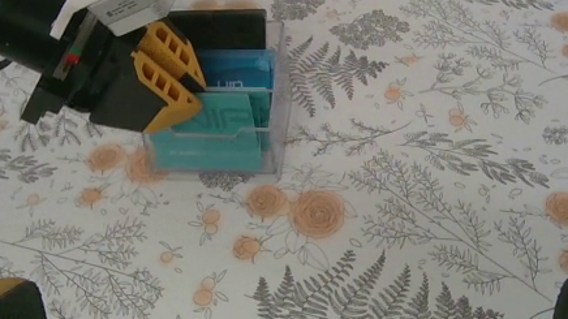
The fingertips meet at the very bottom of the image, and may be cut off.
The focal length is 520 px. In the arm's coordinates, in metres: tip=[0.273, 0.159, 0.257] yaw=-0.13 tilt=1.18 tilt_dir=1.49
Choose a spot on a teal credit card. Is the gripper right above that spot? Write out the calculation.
Teal credit card: at (215, 141)
Going straight down, the gripper lands: below the image
Offset right in the image ≈ -0.089 m
Offset up in the image ≈ 0.207 m
Image right, in the arm's axes = (cos(yaw), sin(yaw)) = (cos(-0.13), sin(-0.13)) = (0.992, -0.130)
Image up, in the arm's axes = (-sin(yaw), cos(yaw)) = (0.130, 0.992)
Move = offset right × image right + offset up × image up = -0.089 × (0.992, -0.130) + 0.207 × (0.130, 0.992) = (-0.061, 0.217) m
Target = tip + move = (0.273, 0.159) + (-0.061, 0.217) = (0.212, 0.376) m
Length of the move = √((-0.061)² + 0.217²) = 0.225 m
Lined up (within 0.02 m)? 0.225 ≥ 0.02, so no
